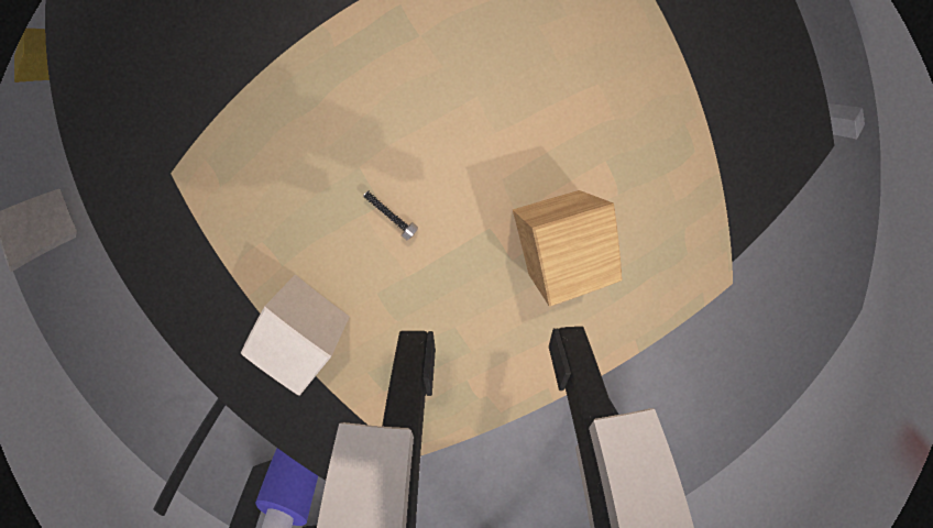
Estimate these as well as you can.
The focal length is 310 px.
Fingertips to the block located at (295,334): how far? 4.7 inches
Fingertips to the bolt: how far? 4.1 inches
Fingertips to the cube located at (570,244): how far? 2.8 inches
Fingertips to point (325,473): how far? 13.5 inches
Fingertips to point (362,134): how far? 5.6 inches
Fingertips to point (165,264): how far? 11.4 inches
